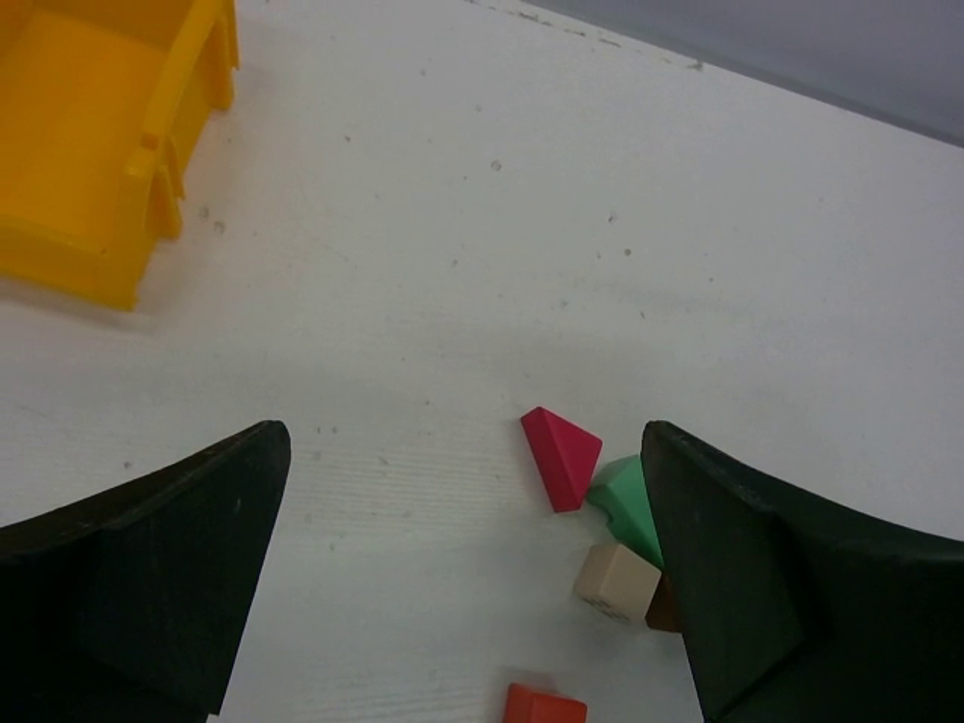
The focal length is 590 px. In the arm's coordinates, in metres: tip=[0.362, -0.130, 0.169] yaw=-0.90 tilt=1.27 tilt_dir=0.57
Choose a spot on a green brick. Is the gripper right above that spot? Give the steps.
Green brick: pixel (618, 490)
Going straight down, the gripper lands at: (365, 541)
Error right in the image ≈ 0.131 m
Error up in the image ≈ 0.029 m
Image right, in the arm's axes = (cos(yaw), sin(yaw)) = (cos(-0.90), sin(-0.90)) = (0.622, -0.783)
Image up, in the arm's axes = (-sin(yaw), cos(yaw)) = (0.783, 0.622)
Move = error right × image right + error up × image up = 0.131 × (0.622, -0.783) + 0.029 × (0.783, 0.622) = (0.104, -0.085) m
New position = tip + move = (0.362, -0.130) + (0.104, -0.085) = (0.466, -0.215) m
Distance to move = √(0.104² + (-0.085)²) = 0.134 m
Lined up (within 0.02 m)? 0.134 ≥ 0.02, so no
